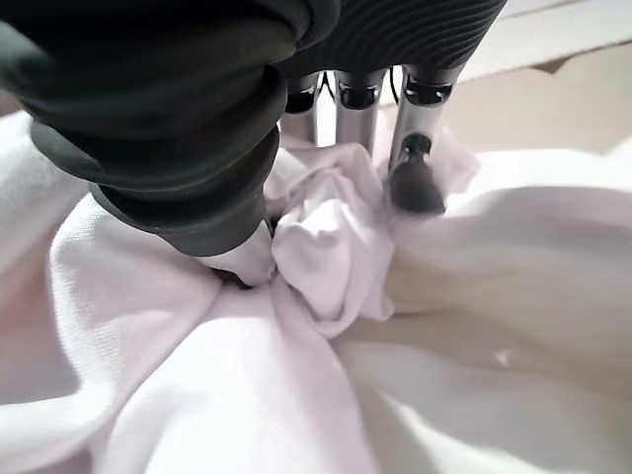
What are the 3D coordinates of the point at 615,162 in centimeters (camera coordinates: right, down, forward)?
(10.1, -2.9, 9.9)

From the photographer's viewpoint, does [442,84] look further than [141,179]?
Yes

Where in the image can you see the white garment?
[326,258]

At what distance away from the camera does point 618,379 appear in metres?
0.093

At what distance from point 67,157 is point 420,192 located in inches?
3.74

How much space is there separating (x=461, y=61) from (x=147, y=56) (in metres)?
0.099

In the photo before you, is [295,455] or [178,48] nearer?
[178,48]

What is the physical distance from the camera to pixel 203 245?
2.80 inches

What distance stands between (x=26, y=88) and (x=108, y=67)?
0.011 metres

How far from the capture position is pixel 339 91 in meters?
0.117

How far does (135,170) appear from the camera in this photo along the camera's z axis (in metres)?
0.052

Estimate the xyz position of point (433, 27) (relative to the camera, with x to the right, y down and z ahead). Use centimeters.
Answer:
(3.4, -5.8, 8.1)

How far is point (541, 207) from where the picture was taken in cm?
9.1

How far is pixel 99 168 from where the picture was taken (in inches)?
2.13

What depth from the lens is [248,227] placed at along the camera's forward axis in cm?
7.5

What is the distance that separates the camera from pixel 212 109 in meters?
0.048
